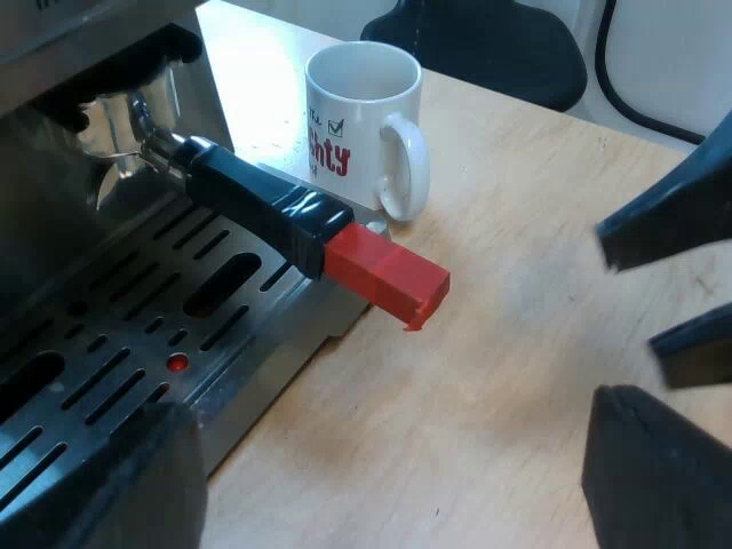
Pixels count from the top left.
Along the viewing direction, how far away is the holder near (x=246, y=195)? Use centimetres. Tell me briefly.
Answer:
That's 27.9 cm.
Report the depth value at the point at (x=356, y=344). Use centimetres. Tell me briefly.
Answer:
I'd estimate 43.2 cm.
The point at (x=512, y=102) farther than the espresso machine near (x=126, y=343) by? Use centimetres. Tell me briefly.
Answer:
The point at (x=512, y=102) sits 28.0 cm further back.
